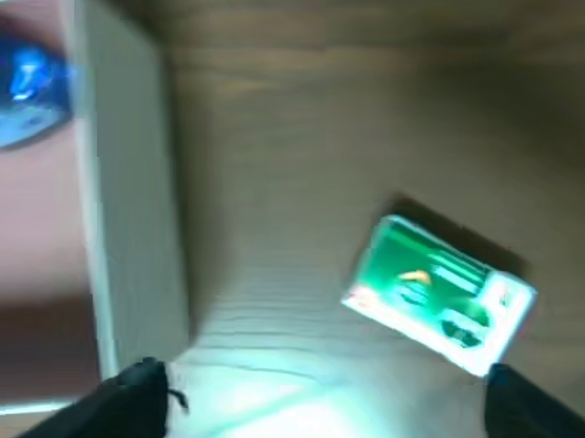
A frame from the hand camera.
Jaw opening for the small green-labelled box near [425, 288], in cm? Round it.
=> About 5 centimetres.
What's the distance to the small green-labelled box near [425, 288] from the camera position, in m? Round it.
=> The camera is 0.24 metres from the small green-labelled box near [425, 288].
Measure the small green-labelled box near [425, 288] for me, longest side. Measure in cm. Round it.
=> It's 9 centimetres long.
